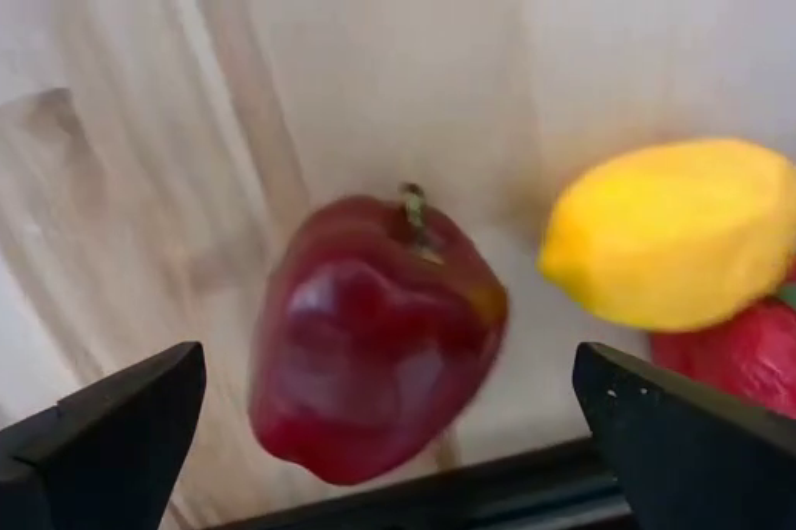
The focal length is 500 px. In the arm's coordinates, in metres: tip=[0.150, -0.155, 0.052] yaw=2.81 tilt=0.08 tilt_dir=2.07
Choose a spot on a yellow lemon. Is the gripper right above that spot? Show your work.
Yellow lemon: at (679, 221)
Going straight down, the gripper lands at: (392, 356)
Gap right in the image: about 0.077 m
Gap up in the image: about 0.025 m
Image right, in the arm's axes = (cos(yaw), sin(yaw)) = (cos(2.81), sin(2.81)) = (-0.946, 0.326)
Image up, in the arm's axes = (-sin(yaw), cos(yaw)) = (-0.326, -0.946)
Move = gap right * image right + gap up * image up = 0.077 * (-0.946, 0.326) + 0.025 * (-0.326, -0.946) = (-0.081, 0.001) m
Target = tip + move = (0.150, -0.155) + (-0.081, 0.001) = (0.069, -0.154) m
Distance to move = sqrt((-0.081)^2 + 0.001^2) = 0.081 m
Lined up (within 0.02 m)? 0.081 >= 0.02, so no
